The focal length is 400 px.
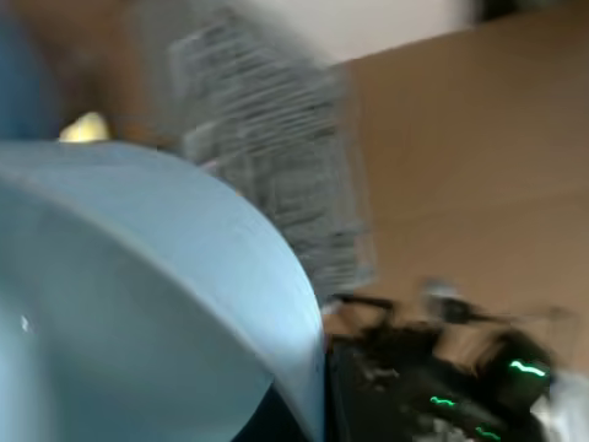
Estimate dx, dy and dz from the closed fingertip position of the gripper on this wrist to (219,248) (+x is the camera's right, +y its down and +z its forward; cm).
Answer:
(-2.0, -2.8, -1.3)

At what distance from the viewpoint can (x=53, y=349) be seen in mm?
138

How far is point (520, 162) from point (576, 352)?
0.432 metres

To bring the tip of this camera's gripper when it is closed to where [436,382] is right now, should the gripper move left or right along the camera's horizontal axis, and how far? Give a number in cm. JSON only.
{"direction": "right", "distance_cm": 13.1}

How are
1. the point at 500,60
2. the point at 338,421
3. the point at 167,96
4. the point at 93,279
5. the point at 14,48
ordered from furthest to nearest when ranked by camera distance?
1. the point at 500,60
2. the point at 167,96
3. the point at 14,48
4. the point at 93,279
5. the point at 338,421

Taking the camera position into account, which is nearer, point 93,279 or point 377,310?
point 93,279

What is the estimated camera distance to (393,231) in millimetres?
992

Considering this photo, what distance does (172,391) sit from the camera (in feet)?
0.458

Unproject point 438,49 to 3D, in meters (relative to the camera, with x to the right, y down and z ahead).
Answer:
(0.343, -0.406, 0.924)

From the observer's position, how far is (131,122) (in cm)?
42.5

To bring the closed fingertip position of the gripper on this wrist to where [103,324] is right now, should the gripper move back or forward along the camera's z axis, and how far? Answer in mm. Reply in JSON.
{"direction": "forward", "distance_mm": 42}

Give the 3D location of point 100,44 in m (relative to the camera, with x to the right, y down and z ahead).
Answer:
(-0.190, -0.173, 0.399)

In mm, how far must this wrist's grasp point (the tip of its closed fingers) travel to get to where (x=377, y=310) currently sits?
388

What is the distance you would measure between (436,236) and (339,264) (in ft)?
0.946

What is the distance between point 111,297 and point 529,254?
932mm

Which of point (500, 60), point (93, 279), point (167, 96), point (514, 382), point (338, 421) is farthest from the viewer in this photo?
point (500, 60)

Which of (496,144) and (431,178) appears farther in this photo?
(431,178)

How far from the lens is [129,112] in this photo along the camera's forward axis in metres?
0.423

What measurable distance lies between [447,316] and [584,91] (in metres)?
0.719

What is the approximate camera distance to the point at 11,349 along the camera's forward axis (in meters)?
0.131

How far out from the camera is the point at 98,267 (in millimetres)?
128

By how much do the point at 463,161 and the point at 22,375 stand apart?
935 mm

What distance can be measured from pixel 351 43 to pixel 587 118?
0.537 metres

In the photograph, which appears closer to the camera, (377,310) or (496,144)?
(377,310)

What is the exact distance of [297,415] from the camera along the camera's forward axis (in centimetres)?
6.2

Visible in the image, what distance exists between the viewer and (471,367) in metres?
0.396

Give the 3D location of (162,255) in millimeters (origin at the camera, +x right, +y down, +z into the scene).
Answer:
(-21, 6, 66)
